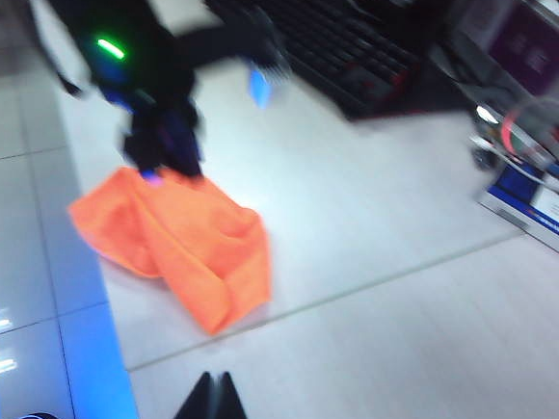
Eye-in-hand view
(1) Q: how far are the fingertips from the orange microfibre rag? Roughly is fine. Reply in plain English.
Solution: Distance from the claw tips to the orange microfibre rag is estimated at 35 cm.
